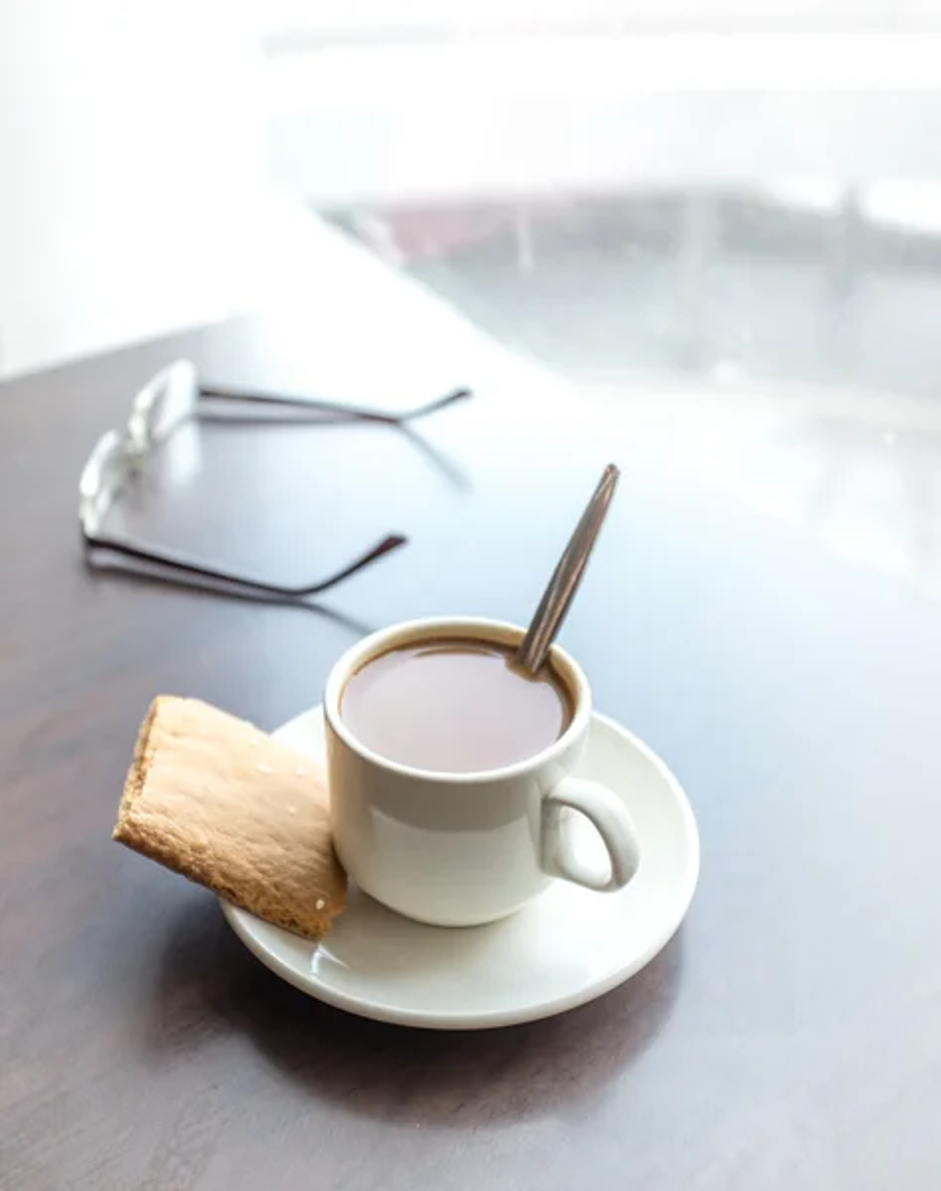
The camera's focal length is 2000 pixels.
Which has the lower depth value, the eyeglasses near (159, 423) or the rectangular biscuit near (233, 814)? The rectangular biscuit.
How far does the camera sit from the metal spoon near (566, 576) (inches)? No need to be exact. 24in.
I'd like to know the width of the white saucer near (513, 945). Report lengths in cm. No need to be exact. 12cm.
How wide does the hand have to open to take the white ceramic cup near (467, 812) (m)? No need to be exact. 0.09m.
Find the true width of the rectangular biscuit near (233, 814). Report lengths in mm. 50mm.
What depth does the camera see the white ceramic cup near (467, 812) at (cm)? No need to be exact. 55cm.
